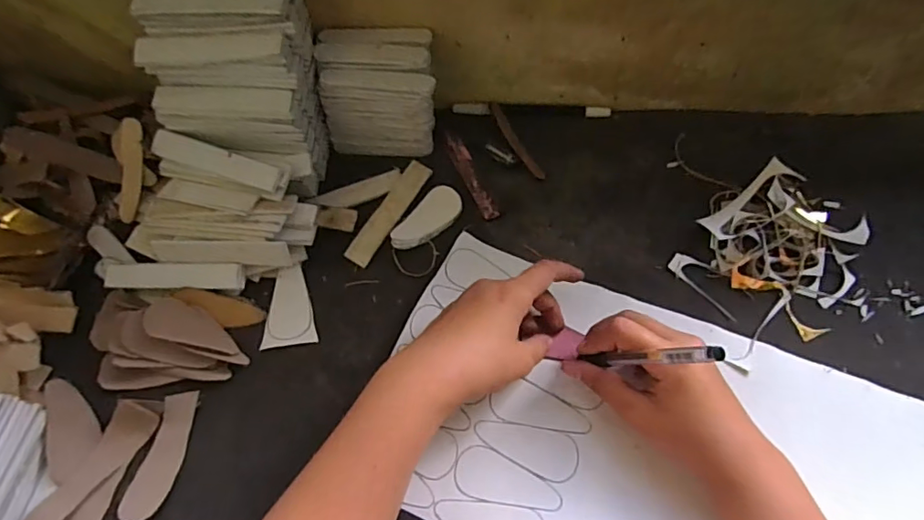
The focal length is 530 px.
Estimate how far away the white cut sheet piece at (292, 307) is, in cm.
41.5
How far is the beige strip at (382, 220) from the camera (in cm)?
45.2
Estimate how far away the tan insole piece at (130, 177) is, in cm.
43.8
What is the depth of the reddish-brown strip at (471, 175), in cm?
47.1
